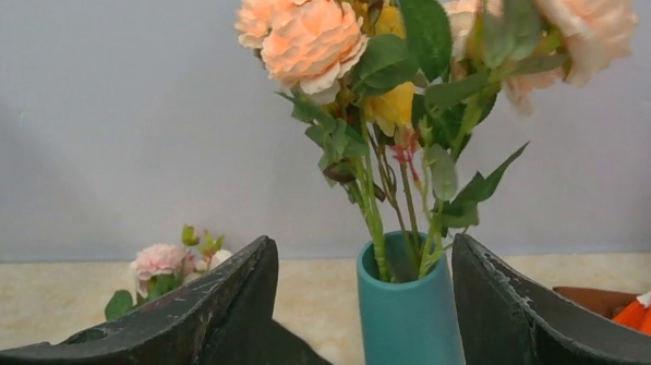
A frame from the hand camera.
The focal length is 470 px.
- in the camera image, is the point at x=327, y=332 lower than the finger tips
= yes
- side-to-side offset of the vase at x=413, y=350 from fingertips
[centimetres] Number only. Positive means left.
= -3.3
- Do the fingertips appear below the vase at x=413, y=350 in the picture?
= no
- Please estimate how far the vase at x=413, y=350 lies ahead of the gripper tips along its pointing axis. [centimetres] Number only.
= 5.6
